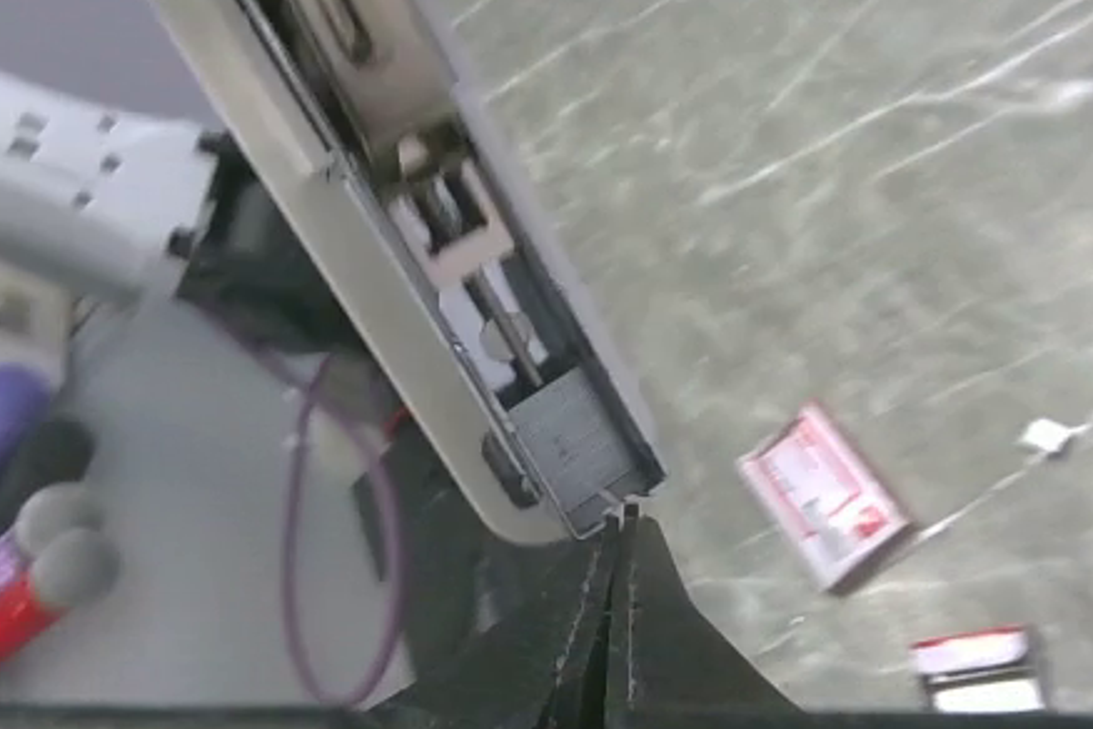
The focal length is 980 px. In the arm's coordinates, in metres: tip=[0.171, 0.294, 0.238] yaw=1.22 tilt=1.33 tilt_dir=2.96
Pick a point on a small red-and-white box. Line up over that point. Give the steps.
Small red-and-white box: pixel (824, 498)
Going straight down, the gripper lands at: (1036, 698)
Gap right in the picture ≈ -0.063 m
Gap up in the picture ≈ 0.076 m
Picture right, in the arm's axes = (cos(yaw), sin(yaw)) = (cos(1.22), sin(1.22)) = (0.344, 0.939)
Picture up, in the arm's axes = (-sin(yaw), cos(yaw)) = (-0.939, 0.344)
Move = gap right × picture right + gap up × picture up = -0.063 × (0.344, 0.939) + 0.076 × (-0.939, 0.344) = (-0.093, -0.033) m
Goal = tip + move = (0.171, 0.294) + (-0.093, -0.033) = (0.078, 0.261) m
Length of the move = √((-0.093)² + (-0.033)²) = 0.099 m
Lined up already (within 0.02 m)? 0.099 ≥ 0.02, so no
